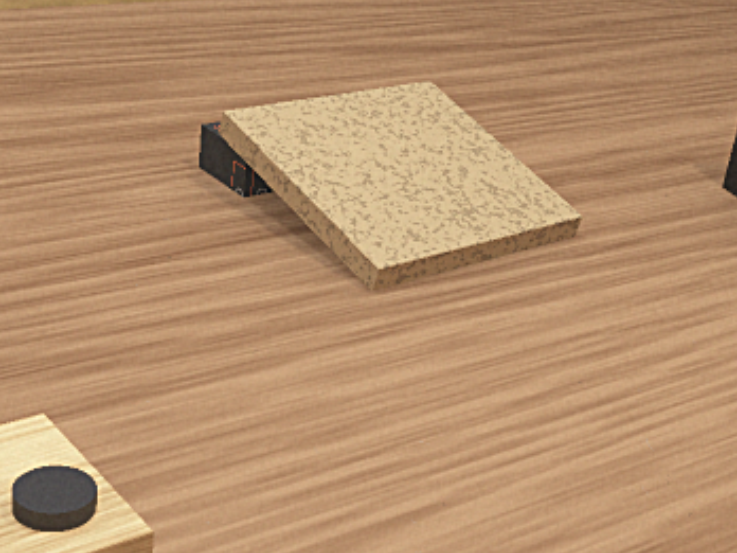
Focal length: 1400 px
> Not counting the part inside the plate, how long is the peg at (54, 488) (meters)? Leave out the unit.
0.007
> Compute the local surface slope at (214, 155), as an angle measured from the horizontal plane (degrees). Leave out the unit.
90
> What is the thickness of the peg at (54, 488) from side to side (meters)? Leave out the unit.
0.023
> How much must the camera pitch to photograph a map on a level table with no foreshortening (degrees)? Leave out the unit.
63
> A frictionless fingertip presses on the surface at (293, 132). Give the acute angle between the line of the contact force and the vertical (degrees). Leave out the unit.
12
